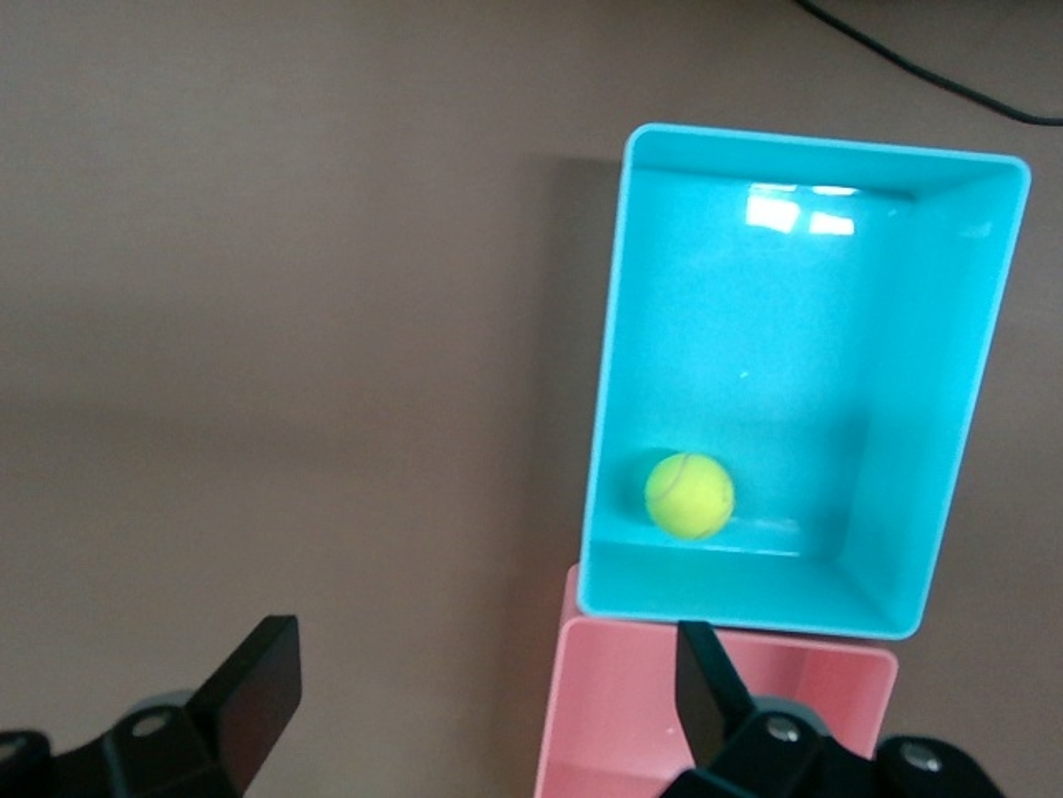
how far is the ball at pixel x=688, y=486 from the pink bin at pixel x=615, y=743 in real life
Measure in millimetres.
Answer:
around 273 mm
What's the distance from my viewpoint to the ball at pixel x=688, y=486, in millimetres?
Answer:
around 473 mm
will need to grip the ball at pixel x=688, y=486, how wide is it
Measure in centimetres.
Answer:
around 6.5 cm
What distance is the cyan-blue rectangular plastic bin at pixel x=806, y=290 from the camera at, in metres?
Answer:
around 0.495 m
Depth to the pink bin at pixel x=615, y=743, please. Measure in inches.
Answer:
around 22.8 in
